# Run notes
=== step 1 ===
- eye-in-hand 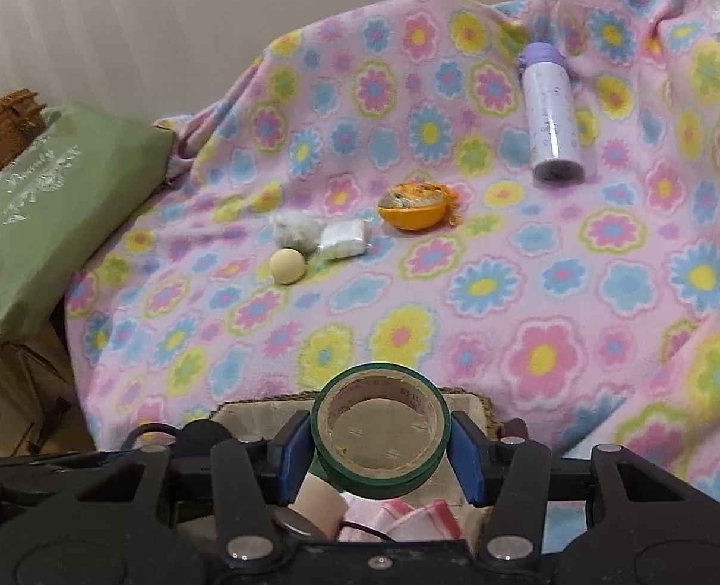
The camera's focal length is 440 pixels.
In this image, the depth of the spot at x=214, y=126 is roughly 27.7 inches.
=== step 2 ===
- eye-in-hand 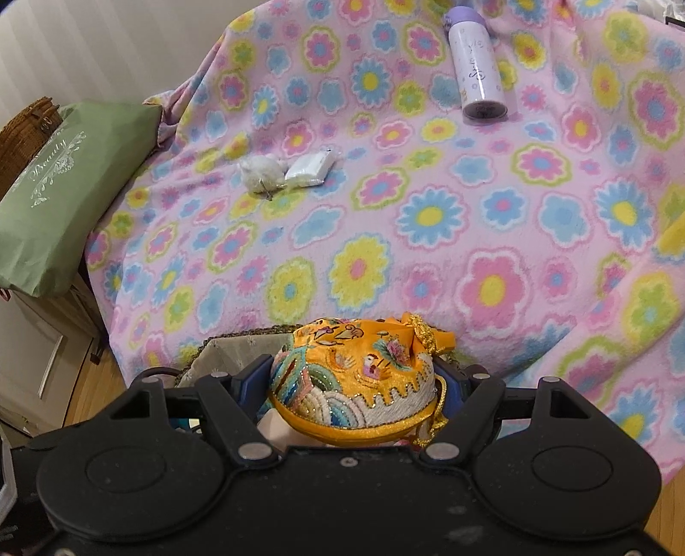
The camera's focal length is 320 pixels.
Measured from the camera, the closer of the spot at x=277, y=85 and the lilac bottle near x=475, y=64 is the lilac bottle near x=475, y=64.
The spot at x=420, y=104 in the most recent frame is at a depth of 16.4 inches.
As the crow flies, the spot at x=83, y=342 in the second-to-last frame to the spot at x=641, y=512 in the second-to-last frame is 26.1 inches.
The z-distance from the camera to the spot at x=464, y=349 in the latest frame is 8.9 inches.
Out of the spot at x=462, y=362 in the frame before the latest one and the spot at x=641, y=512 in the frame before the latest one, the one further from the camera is the spot at x=462, y=362 in the frame before the latest one.
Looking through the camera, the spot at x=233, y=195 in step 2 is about 18.3 inches away.
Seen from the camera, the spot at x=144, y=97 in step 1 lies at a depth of 28.7 inches.
